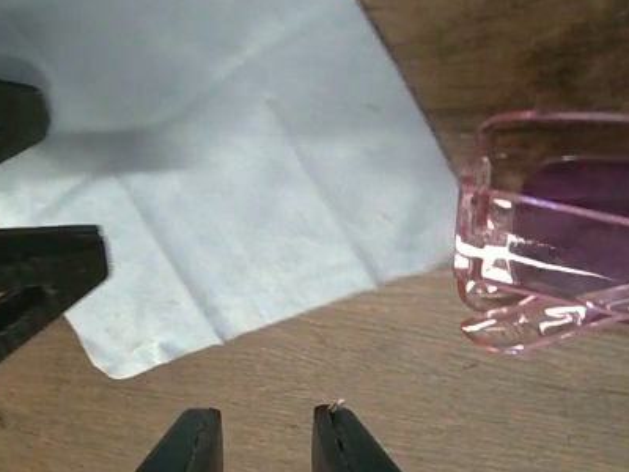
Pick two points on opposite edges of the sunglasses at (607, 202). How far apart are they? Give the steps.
Physical span: about 4.0 cm
Opposite edges: (607, 112), (607, 324)
Span in pixels = 324 - 112 = 212 px
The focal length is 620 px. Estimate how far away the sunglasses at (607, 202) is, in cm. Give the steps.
Distance = focal length * physical span / span in pixels = 620 * 4.0 / 212 = 11.7 cm
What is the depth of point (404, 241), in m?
0.14
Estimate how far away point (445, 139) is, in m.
0.13
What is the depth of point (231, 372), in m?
0.18
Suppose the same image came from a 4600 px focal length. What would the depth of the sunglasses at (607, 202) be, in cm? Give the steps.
Distance = focal length * physical span / span in pixels = 4600 * 4.0 / 212 = 86.8 cm
